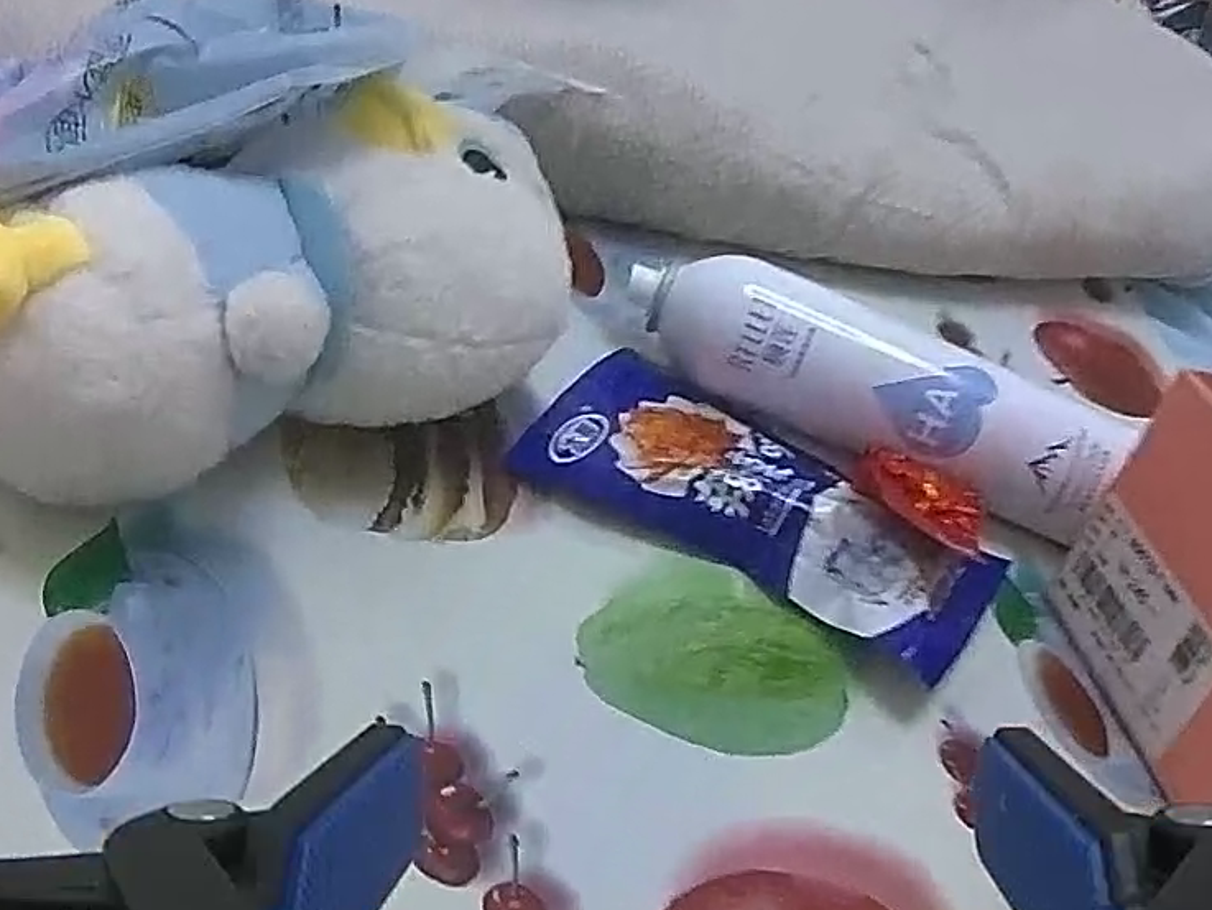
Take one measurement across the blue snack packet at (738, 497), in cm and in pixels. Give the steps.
Real size ≈ 17.9 cm
Opposite edges: (553, 403), (980, 620)
Size in the image = sqrt((980 - 553)^2 + (620 - 403)^2) = 479 px
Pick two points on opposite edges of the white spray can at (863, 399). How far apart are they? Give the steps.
Real size ≈ 5.5 cm
Opposite edges: (843, 448), (896, 324)
Size in the image = sqrt((896 - 843)^2 + (448 - 324)^2) = 135 px
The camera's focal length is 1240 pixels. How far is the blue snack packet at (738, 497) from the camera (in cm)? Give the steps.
Distance from the camera = focal length * real size / size in the image = 1240 * 17.9 / 479 = 46.3 cm
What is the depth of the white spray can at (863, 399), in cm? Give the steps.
Distance from the camera = focal length * real size / size in the image = 1240 * 5.5 / 135 = 50.5 cm
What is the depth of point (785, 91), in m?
0.626
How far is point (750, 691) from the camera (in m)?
0.397
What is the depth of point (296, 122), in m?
0.372
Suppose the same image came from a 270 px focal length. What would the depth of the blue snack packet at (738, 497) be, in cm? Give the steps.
Distance from the camera = focal length * real size / size in the image = 270 * 17.9 / 479 = 10.1 cm
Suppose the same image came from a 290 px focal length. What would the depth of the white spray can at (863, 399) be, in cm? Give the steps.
Distance from the camera = focal length * real size / size in the image = 290 * 5.5 / 135 = 11.8 cm
